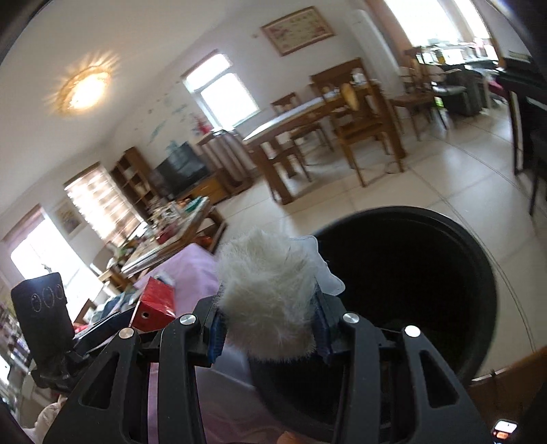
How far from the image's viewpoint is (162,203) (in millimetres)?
3777

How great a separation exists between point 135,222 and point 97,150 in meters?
2.030

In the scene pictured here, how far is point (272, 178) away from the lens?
2.008 meters

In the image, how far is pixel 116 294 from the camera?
2.587 meters

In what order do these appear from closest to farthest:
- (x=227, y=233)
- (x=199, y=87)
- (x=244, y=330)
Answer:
(x=244, y=330) → (x=227, y=233) → (x=199, y=87)

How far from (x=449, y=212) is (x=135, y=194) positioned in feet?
16.419

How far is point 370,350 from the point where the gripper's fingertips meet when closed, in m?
0.082

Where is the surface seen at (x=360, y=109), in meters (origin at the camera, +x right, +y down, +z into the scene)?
(0.669, -0.874, 1.268)

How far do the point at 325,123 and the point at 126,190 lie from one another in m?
4.123

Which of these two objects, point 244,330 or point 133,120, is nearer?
point 244,330

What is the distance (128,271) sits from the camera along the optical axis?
225.0 centimetres

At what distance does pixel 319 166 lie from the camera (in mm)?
2410

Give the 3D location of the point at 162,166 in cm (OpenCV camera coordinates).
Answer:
(-200.0, -117.5, 350.6)

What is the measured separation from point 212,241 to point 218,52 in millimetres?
2960

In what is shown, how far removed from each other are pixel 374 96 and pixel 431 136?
1.011 metres

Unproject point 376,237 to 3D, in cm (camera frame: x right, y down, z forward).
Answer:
(13.9, 1.2, 24.7)

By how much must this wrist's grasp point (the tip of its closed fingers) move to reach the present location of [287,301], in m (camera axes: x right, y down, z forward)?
(0.006, -0.009, -0.052)

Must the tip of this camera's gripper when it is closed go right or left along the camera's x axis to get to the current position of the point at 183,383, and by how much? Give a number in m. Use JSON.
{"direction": "left", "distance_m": 0.025}

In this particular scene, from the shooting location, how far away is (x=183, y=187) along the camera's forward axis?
366.1cm

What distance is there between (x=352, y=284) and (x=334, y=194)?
158.4 cm

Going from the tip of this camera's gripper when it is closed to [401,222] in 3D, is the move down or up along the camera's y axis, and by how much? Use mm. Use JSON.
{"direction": "up", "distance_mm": 44}

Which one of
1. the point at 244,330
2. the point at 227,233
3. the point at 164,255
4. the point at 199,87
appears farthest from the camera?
the point at 199,87

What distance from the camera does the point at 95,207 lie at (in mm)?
3137

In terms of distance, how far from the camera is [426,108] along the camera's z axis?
173.2 centimetres

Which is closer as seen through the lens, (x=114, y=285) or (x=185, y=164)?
(x=114, y=285)

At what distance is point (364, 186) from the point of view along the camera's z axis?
1.578 m

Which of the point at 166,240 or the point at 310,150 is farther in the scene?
the point at 310,150
